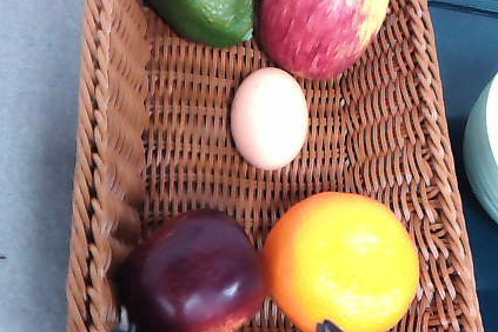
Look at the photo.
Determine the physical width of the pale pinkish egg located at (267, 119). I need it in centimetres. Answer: 4 centimetres.
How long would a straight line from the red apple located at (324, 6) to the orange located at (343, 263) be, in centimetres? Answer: 14 centimetres.
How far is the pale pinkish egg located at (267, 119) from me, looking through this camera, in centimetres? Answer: 29 centimetres.
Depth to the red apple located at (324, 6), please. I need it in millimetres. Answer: 284 millimetres.
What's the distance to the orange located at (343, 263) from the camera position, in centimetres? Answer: 25 centimetres.
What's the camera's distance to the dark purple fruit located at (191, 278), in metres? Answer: 0.23 metres.
